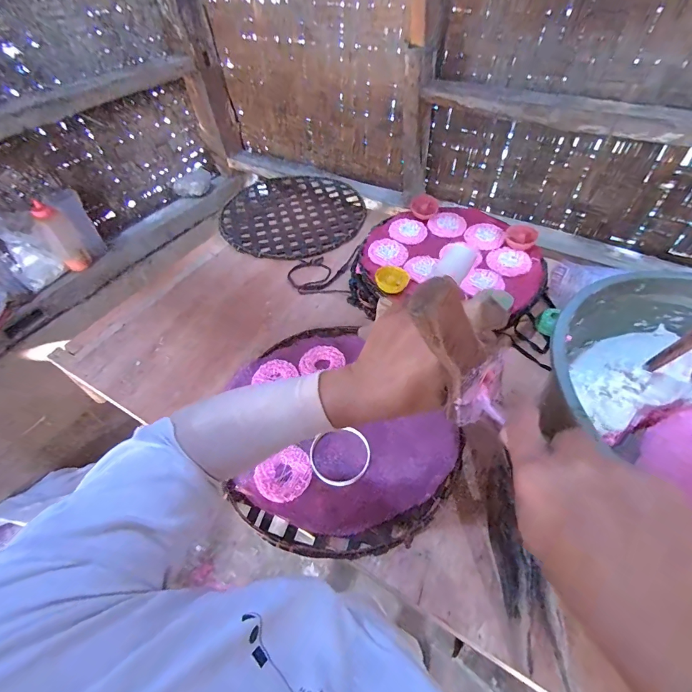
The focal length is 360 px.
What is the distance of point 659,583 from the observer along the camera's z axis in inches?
6.33

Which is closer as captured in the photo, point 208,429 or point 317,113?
point 208,429

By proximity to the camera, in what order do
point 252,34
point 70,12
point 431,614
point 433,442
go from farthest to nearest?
1. point 252,34
2. point 70,12
3. point 433,442
4. point 431,614

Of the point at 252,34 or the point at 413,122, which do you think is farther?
the point at 252,34

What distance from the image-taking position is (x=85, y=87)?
941mm

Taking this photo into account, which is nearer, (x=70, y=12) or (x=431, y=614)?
(x=431, y=614)

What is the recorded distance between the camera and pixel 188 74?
1122 millimetres

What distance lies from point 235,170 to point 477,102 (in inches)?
36.72

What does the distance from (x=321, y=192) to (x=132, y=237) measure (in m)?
0.602

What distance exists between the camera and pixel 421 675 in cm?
29.1

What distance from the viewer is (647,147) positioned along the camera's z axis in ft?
2.411

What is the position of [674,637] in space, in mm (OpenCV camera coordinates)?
(140, 124, 154)

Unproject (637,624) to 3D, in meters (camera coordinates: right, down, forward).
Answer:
(0.131, 0.125, 0.161)

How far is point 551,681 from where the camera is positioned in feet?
1.261

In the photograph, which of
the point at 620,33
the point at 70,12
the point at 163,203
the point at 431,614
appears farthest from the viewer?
the point at 163,203

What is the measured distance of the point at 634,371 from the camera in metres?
0.500

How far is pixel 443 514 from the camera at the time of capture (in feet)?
1.616

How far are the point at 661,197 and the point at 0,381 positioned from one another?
1613 millimetres

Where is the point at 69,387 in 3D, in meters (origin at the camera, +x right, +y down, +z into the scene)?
(-0.804, 0.121, 1.049)

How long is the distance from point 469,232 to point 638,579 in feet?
2.362

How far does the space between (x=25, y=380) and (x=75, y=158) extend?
0.624 meters

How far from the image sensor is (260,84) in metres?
1.135

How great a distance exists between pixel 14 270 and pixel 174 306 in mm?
516
